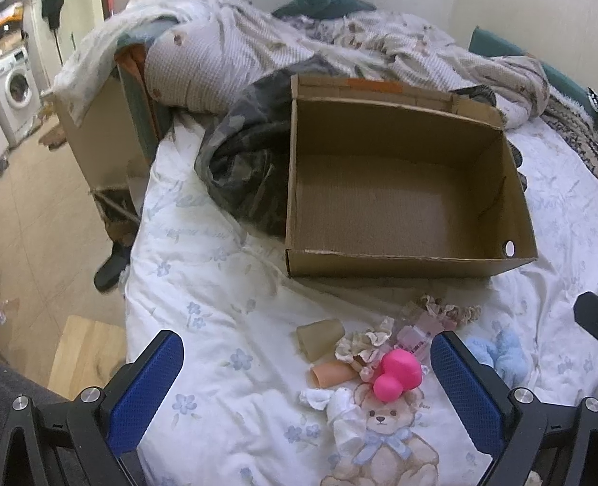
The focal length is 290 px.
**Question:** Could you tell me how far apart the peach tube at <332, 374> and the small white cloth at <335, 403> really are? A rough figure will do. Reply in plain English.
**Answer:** The 3D distance between the peach tube at <332, 374> and the small white cloth at <335, 403> comes to 3 cm.

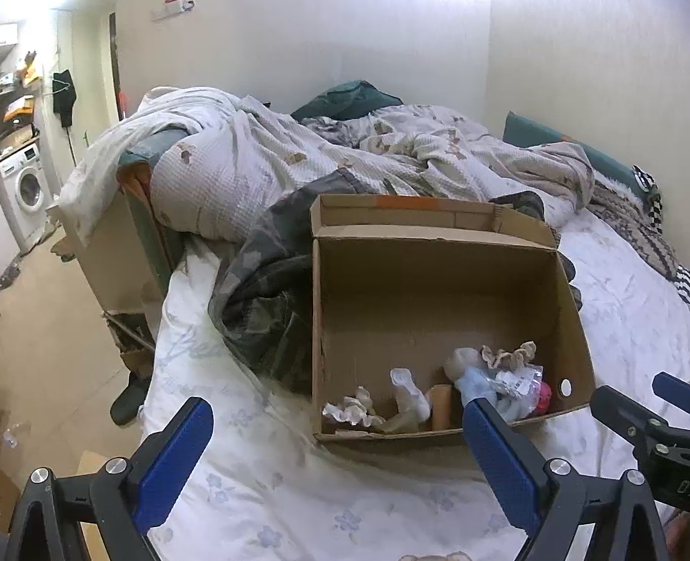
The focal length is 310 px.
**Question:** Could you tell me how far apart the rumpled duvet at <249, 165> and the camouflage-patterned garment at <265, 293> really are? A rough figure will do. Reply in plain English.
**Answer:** The 3D distance between the rumpled duvet at <249, 165> and the camouflage-patterned garment at <265, 293> comes to 29 cm.

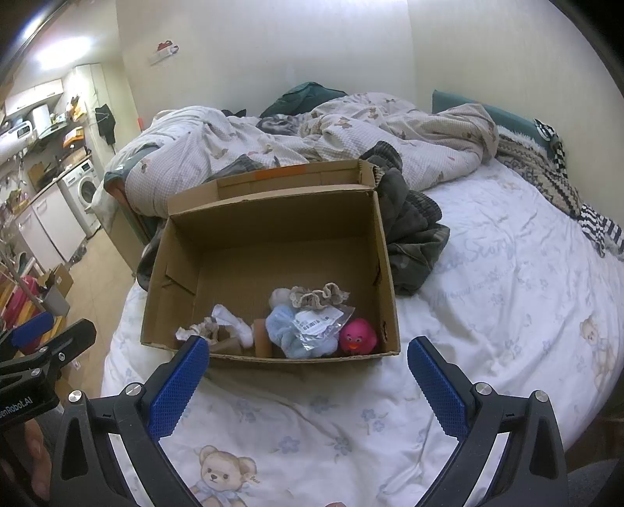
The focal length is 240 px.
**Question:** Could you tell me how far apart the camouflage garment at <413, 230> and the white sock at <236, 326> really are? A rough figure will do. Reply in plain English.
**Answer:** The 3D distance between the camouflage garment at <413, 230> and the white sock at <236, 326> comes to 28 cm.

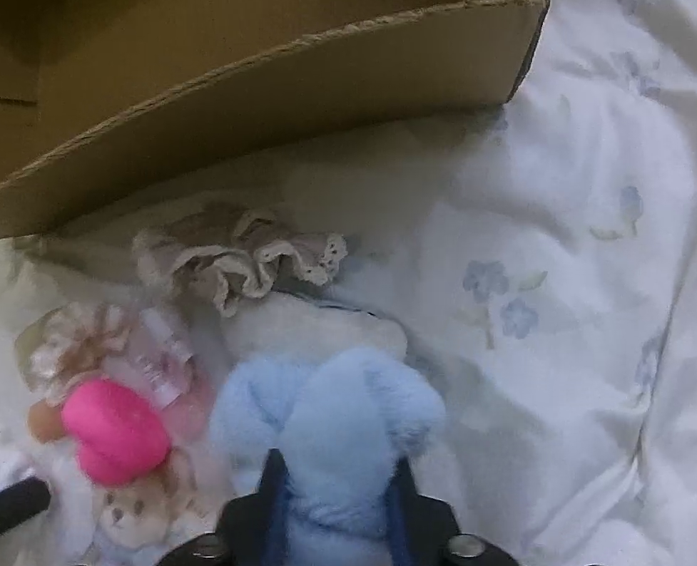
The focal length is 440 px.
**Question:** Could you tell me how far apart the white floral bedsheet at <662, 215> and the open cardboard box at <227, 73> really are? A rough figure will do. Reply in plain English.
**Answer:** The 3D distance between the white floral bedsheet at <662, 215> and the open cardboard box at <227, 73> comes to 15 cm.

